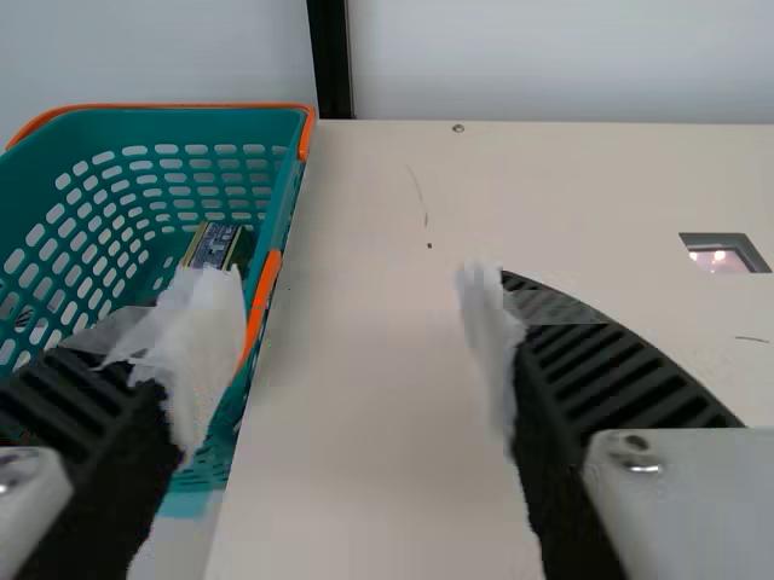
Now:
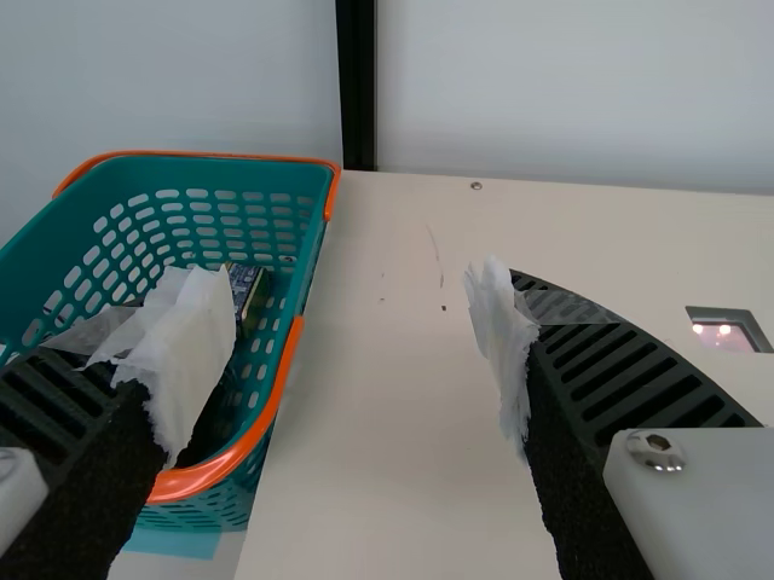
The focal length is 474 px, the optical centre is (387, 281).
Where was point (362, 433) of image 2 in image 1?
[348, 373]
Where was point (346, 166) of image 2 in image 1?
[322, 113]
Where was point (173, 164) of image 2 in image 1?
[138, 118]
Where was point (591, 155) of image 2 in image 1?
[577, 92]
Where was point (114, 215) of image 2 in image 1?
[77, 172]
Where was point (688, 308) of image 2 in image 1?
[683, 235]
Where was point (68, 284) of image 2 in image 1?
[31, 243]
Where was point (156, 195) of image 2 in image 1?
[123, 152]
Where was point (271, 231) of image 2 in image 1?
[247, 186]
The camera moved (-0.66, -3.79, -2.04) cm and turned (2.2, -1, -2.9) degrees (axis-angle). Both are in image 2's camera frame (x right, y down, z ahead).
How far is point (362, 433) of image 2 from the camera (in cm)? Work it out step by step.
In image 1: (348, 373)
Lens distortion: small
Without the rotation = (348, 373) rotated by (-2.2, 1, 2.9) degrees = (351, 390)
Shift in y = 390 - 433 = -43 px
Pixels from centre = 390 - 281 = 109 px
Depth = (focal length * move down - pixels from centre * move ahead) / shift = (474 * (-3.79) - 109 * (-2.04)) / (-43) = (-1796.46 - (-222.36)) / (-43) = -1574.1 / (-43) = 36.6 cm
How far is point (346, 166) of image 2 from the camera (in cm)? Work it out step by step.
In image 1: (322, 113)
Lens distortion: small
Without the rotation = (322, 113) rotated by (-2.2, 1, 2.9) degrees = (339, 131)
Shift in y = 131 - 166 = -35 px
Pixels from centre = 131 - 281 = -150 px
Depth = (focal length * move down - pixels from centre * move ahead) / shift = (474 * (-3.79) - (-150) * (-2.04)) / (-35) = (-1796.46 - 306) / (-35) = -2102.46 / (-35) = 60.1 cm
